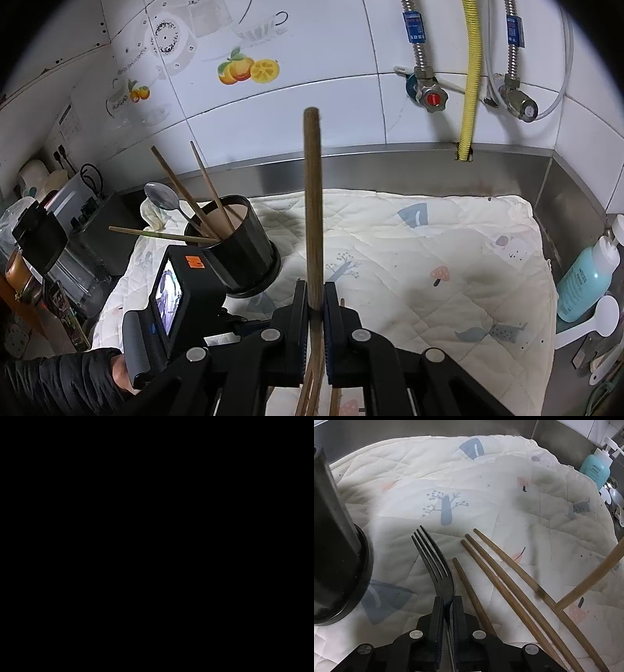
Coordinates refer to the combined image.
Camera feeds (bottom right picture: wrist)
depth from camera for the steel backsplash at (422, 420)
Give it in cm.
about 19.6 cm
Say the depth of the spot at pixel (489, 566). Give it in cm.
about 16.0 cm
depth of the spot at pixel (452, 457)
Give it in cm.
about 23.7 cm
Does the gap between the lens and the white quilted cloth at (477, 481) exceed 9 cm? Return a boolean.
true
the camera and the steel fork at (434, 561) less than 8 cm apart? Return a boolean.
false
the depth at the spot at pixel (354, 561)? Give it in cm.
about 11.0 cm
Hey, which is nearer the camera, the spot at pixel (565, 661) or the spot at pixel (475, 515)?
the spot at pixel (565, 661)
